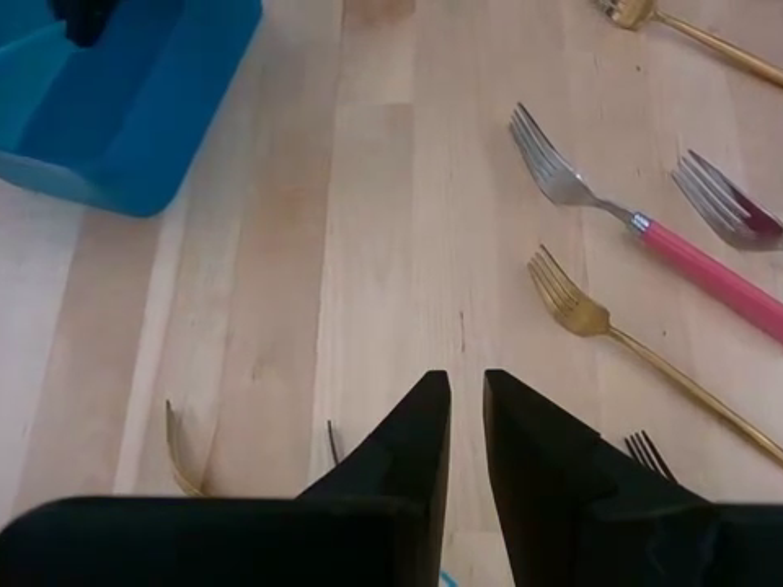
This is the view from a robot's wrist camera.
Prompt: Is 24 cm forward too short, in the sense that the gripper's fingertips would stop short of the gold handle at (747, 431)?
a. No
b. Yes
Response: a. No

Prompt: Sideways direction to move the gripper away from the gold handle at (747, 431)?
a. right
b. left
Response: b. left

Prompt: To get the pink-handled fork at (744, 225) to the gold fork at (581, 315), which way does it have to go in the frame: down or up?
a. down
b. up
Response: a. down

